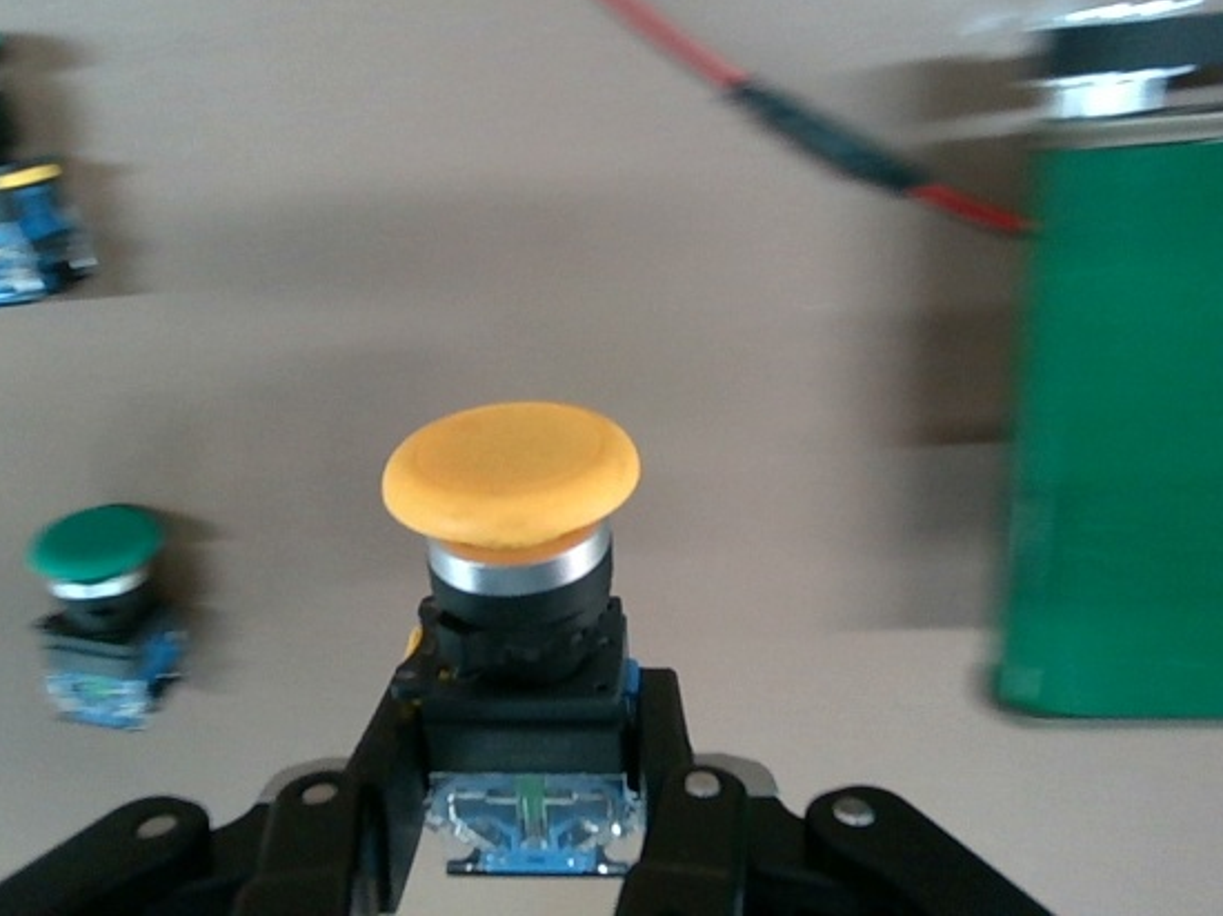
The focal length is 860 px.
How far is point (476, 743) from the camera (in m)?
0.137
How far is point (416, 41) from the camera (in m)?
0.248
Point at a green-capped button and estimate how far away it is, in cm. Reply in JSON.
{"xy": [101, 543], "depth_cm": 29.6}
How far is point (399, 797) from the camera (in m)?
0.131
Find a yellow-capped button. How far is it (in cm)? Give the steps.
Pixel: (505, 481)
Edge pixels: (383, 482), (637, 482)
Size in the image = 637 - 383 = 254 px
True size: about 3.8 cm
Depth = focal length * true size / size in the image = 860 * 3.8 / 254 = 12.9 cm
